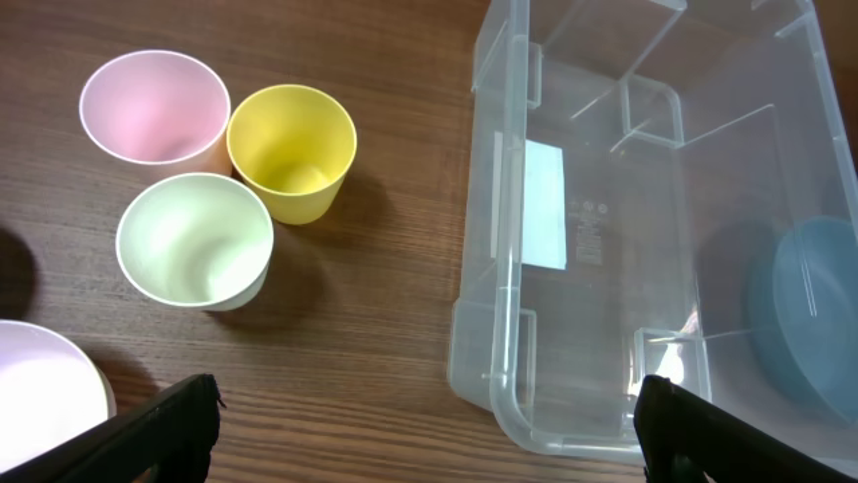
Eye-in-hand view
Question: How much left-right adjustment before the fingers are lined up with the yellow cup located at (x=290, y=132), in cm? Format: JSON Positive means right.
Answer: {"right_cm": -10.0}

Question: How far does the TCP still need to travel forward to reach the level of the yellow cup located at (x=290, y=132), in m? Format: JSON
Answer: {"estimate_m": 0.244}

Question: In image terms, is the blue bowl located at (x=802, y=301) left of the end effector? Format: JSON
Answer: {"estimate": false}

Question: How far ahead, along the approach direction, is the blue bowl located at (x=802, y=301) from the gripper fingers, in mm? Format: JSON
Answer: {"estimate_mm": 203}

